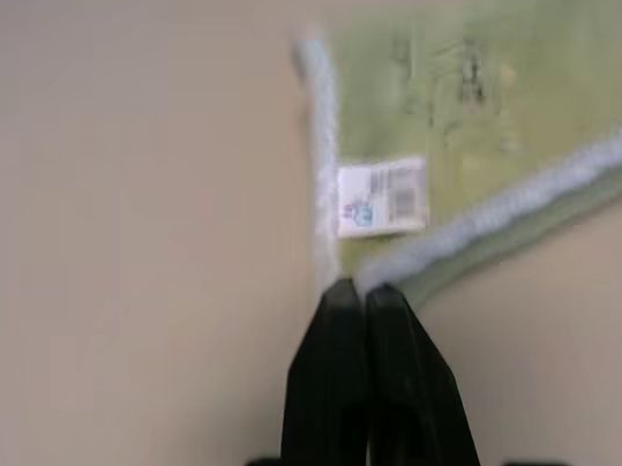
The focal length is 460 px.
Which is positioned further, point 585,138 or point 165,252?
point 165,252

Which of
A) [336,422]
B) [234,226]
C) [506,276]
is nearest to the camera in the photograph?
[336,422]

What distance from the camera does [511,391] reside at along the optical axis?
140mm

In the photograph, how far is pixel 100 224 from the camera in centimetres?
25.0

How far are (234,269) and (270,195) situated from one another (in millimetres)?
42

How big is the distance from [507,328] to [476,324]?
0.033 ft

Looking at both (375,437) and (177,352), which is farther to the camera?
(177,352)

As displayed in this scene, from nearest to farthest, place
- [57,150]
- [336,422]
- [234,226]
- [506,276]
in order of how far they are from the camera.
1. [336,422]
2. [506,276]
3. [234,226]
4. [57,150]

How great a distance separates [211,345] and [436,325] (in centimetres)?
9.1

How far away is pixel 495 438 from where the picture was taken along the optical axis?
135mm

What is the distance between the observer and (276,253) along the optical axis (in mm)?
205

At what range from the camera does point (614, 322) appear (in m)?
0.141

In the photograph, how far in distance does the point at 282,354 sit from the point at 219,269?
0.054 m

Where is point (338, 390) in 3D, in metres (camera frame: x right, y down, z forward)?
(0.005, 0.027, 0.077)

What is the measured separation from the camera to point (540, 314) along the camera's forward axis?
15.0 cm

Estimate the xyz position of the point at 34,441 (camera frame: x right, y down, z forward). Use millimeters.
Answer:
(-115, 87, 186)

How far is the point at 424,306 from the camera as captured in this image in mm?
155

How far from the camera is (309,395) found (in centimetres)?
7.7

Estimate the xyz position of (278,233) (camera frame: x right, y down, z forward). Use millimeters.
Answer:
(-15, 1, 211)

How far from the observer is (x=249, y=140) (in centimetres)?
25.3

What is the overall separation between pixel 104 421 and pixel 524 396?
158 millimetres

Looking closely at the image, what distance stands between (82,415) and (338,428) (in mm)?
160

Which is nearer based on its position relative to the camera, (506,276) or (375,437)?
(375,437)
